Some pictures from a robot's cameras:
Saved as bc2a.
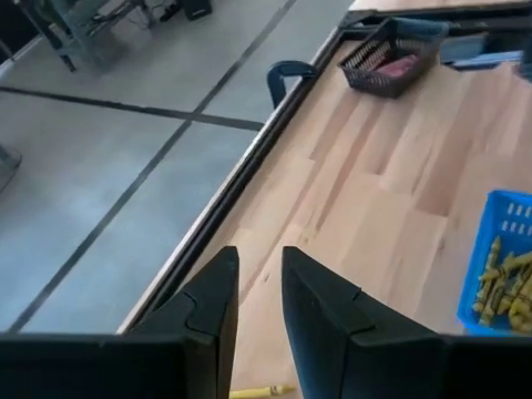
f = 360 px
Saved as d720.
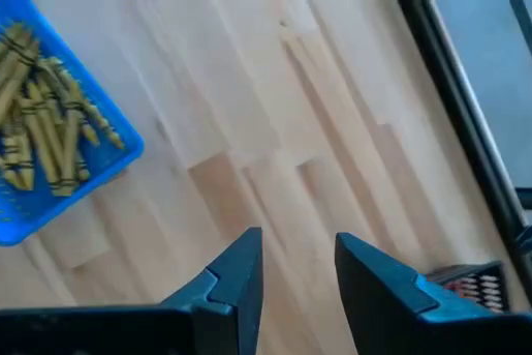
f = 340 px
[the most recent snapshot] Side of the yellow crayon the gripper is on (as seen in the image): right
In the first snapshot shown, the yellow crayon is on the right.
